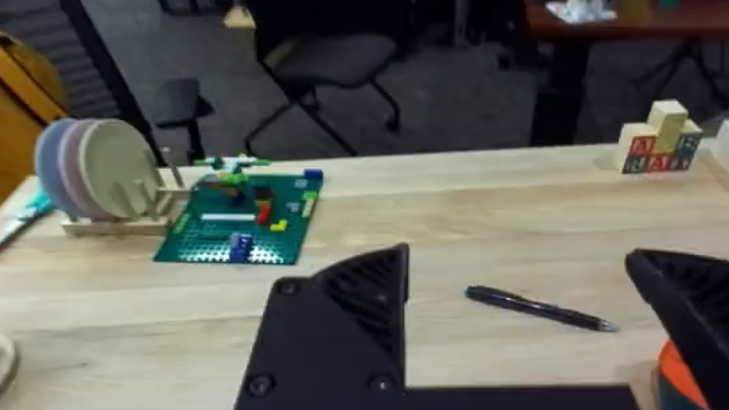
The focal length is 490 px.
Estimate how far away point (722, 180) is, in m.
0.637
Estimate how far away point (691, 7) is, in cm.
160.1
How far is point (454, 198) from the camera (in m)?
0.618
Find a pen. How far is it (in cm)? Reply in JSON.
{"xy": [541, 309], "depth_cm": 47.2}
